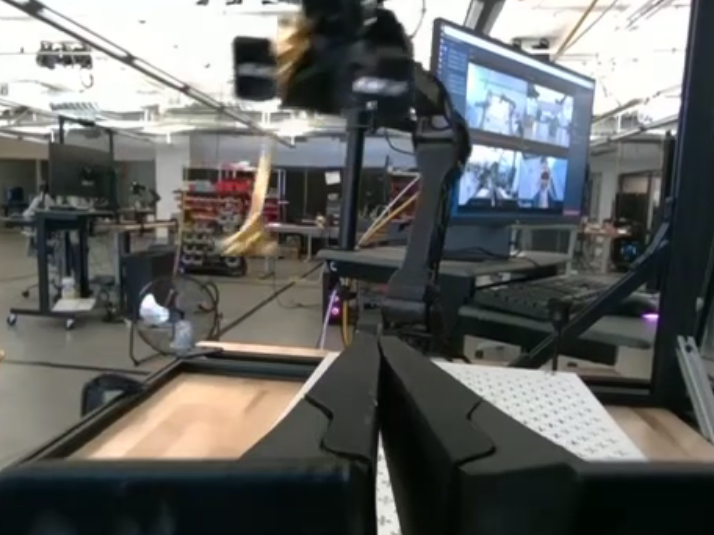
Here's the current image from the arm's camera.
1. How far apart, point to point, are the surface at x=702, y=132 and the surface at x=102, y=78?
469.4 centimetres.
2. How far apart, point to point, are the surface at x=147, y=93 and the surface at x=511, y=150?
407.4 centimetres.
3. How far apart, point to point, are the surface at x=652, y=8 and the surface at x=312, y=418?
498.5 centimetres.
